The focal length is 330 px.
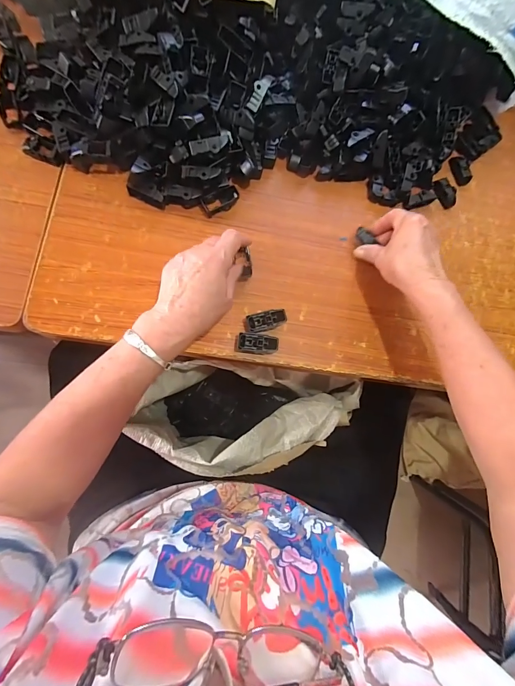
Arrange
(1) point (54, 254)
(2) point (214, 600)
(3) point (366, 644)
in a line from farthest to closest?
(1) point (54, 254) > (2) point (214, 600) > (3) point (366, 644)

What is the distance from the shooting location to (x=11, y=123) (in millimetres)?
426

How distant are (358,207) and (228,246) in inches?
9.48

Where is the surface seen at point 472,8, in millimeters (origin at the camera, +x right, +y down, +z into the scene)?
(276, -430, 431)

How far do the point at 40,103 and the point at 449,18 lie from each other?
53.6 centimetres

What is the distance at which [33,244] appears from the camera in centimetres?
40.9

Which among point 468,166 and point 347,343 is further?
point 468,166

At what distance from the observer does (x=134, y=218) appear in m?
0.44

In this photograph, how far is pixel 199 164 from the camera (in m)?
0.43

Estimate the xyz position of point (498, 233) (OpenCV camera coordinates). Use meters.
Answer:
(0.370, -0.169, 0.515)

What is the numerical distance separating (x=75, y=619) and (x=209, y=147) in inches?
18.16

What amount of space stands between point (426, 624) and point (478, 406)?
7.59 inches

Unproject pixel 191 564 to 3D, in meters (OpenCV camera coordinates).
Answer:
(-0.052, 0.174, 0.262)

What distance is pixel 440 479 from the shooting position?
0.92 m

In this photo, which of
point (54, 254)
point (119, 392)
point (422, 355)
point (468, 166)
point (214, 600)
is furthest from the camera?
point (468, 166)

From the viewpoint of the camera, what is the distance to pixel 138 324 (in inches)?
13.29

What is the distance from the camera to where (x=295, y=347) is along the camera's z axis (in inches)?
17.11

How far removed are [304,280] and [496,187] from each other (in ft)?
1.18

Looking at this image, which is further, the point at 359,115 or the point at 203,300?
the point at 359,115

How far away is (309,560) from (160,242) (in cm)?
39.1

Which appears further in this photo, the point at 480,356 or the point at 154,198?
the point at 154,198

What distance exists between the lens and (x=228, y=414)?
64.1 cm

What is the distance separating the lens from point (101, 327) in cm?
40.5
